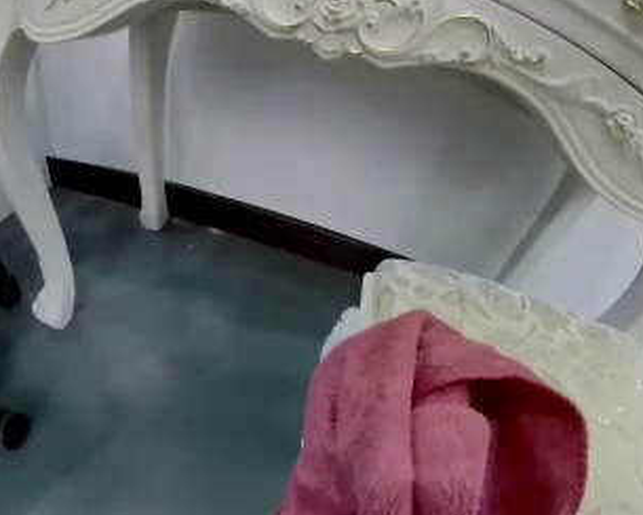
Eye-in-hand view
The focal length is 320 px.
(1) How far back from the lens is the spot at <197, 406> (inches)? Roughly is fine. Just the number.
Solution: 21
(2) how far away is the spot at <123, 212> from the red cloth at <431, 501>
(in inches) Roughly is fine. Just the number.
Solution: 44
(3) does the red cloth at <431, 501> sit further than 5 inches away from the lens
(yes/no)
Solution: No
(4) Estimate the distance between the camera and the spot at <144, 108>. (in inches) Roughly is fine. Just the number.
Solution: 27
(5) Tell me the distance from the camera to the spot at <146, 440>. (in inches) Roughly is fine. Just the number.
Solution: 19
